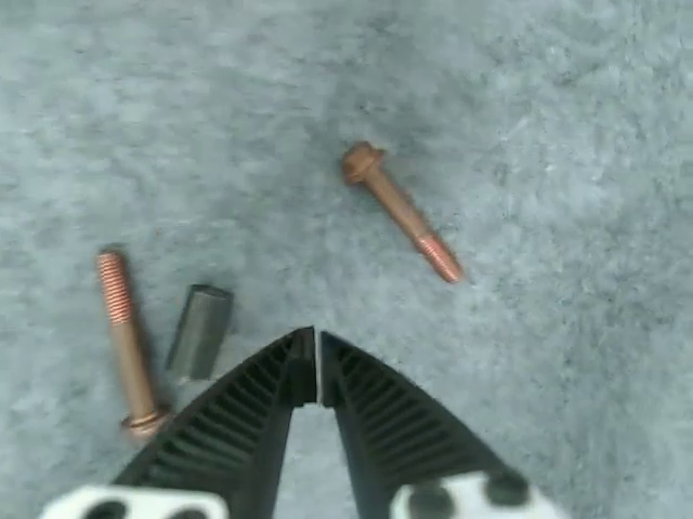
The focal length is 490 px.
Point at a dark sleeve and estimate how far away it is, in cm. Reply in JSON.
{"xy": [203, 330], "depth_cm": 18.6}
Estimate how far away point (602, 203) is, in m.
0.239
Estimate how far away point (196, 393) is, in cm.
20.5
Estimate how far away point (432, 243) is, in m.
0.211
